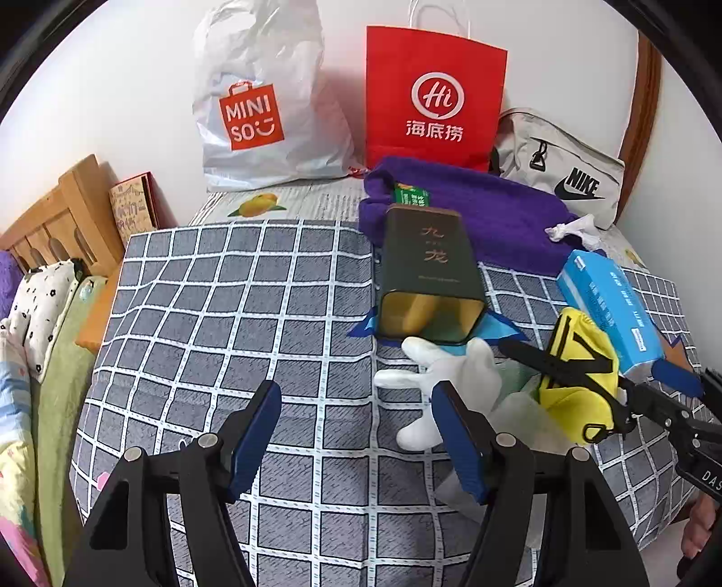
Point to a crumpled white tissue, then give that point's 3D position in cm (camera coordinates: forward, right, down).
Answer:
[571, 230], at (30.3, 31.6, -12.2)

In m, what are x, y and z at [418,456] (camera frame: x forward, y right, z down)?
(0.172, 0.043, 0.099)

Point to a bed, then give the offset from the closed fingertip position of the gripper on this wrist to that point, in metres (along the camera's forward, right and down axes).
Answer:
(203,316), offset (0.112, -0.149, -0.032)

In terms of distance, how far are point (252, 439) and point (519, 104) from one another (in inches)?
27.69

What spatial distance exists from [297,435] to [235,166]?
0.39 m

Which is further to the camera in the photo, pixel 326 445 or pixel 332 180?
pixel 332 180

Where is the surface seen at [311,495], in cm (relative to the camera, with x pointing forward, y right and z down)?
(15.4, -3.0, 12.1)

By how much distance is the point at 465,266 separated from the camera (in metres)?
0.20

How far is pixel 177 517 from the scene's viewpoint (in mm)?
129

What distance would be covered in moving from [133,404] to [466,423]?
0.25 meters

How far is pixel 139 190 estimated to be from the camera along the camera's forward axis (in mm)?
498

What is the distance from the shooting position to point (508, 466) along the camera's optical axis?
6.1 cm

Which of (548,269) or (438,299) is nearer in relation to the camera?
(438,299)

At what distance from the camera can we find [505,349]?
173mm

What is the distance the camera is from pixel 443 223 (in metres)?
0.24

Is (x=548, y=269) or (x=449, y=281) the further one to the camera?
(x=548, y=269)

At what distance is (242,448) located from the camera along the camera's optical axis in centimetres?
7.1

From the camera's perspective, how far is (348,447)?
0.565ft

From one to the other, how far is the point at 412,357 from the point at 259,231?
0.22 meters
